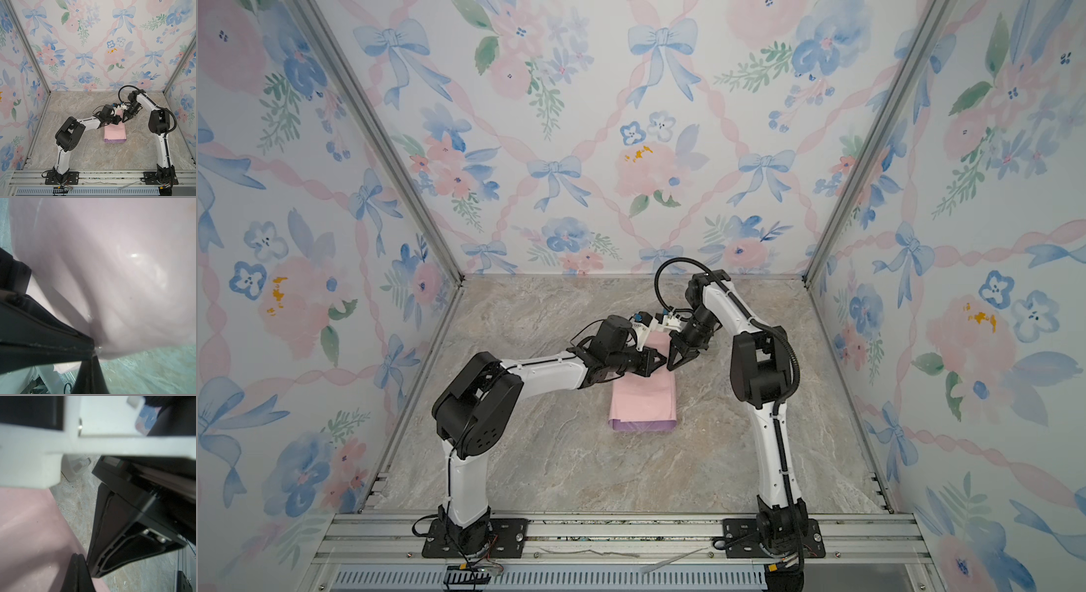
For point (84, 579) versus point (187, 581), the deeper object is point (187, 581).
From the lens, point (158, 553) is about 10 cm away.
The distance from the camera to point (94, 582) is 10 cm.
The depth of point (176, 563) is 44 cm.
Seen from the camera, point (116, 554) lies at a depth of 11 cm.
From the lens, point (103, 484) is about 9 cm away.
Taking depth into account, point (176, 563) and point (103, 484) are 50 cm apart.
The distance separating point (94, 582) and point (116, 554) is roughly 3 cm.
